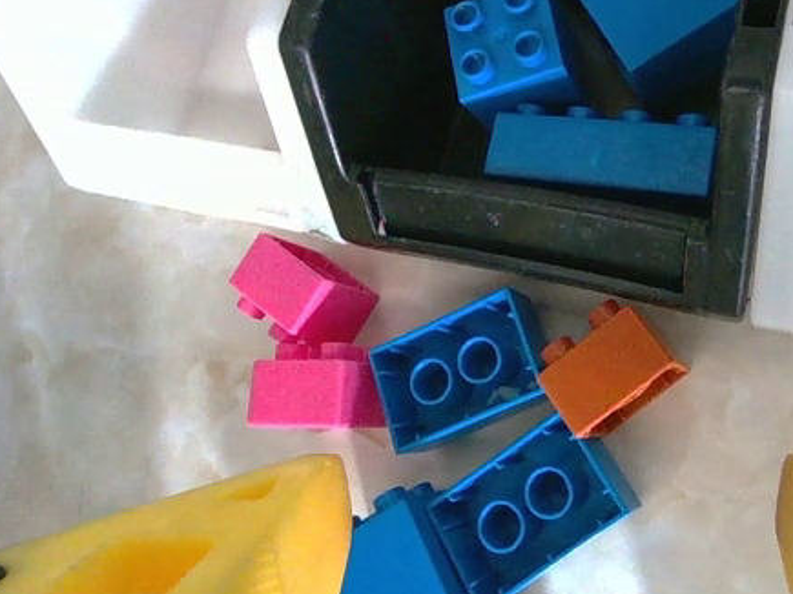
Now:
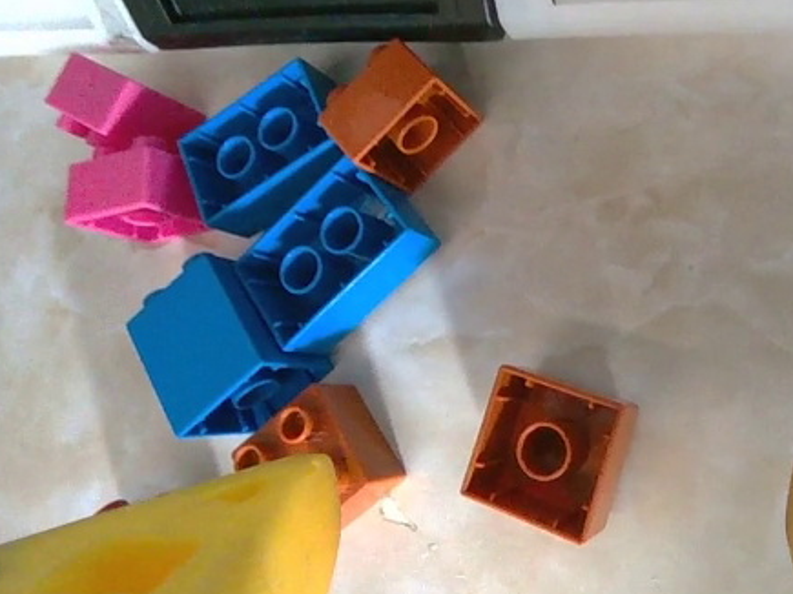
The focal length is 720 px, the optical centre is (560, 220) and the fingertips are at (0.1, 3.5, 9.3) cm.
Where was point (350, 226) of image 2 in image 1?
[559, 491]
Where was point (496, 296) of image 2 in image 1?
[696, 569]
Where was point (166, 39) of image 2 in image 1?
[365, 242]
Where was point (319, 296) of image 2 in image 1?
[523, 565]
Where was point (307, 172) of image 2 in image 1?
[510, 417]
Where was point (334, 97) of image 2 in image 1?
[556, 355]
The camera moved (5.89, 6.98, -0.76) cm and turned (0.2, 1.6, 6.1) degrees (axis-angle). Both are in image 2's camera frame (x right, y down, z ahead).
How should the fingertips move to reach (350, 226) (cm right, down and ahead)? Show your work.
In image 1: (559, 491)
Lens distortion: small
With the camera's turn undone = (559, 491) rotated by (-0.2, -1.6, -6.1) degrees = (568, 493)
Parallax in y = 493 - 226 = 267 px
Pixels from centre = 493 - 220 = 273 px
Depth = (focal length * move down - pixels from centre * move ahead) / parallax = (720 * 6.98 - 273 * (-0.76)) / 267 = (5025.6 - (-207.48)) / 267 = 5233.08 / 267 = 19.6 cm
Right of the camera = (x - centre x) * depth / focal length = (350 - 560) * 19.6 / 720 = -5.7 cm
Down from the camera = (y - centre y) * depth / focal length = (226 - 220) * 19.6 / 720 = 0.2 cm
Offset = (right, down, depth) - fingertips = (-5.7, 0.2, 19.6) - (0.1, 3.5, 9.3) = (-5.8, -3.3, 10.3) cm
If I closed now, would that point be between the fingertips? no
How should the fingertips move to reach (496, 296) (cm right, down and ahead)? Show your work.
In image 1: (696, 569)
Lens distortion: small
With the camera's turn undone = (696, 569) rotated by (-0.2, -1.6, -6.1) degrees = (712, 555)
Parallax in y = 555 - 296 = 259 px
Pixels from centre = 555 - 220 = 335 px
Depth = (focal length * move down - pixels from centre * move ahead) / parallax = (720 * 6.98 - 335 * (-0.76)) / 259 = (5025.6 - (-254.6)) / 259 = 5280.2 / 259 = 20.4 cm
Right of the camera = (x - centre x) * depth / focal length = (496 - 560) * 20.4 / 720 = -1.8 cm
Down from the camera = (y - centre y) * depth / focal length = (296 - 220) * 20.4 / 720 = 2.2 cm
Offset = (right, down, depth) - fingertips = (-1.8, 2.2, 20.4) - (0.1, 3.5, 9.3) = (-1.9, -1.3, 11.1) cm
If I closed now, would that point be between the fingertips? no
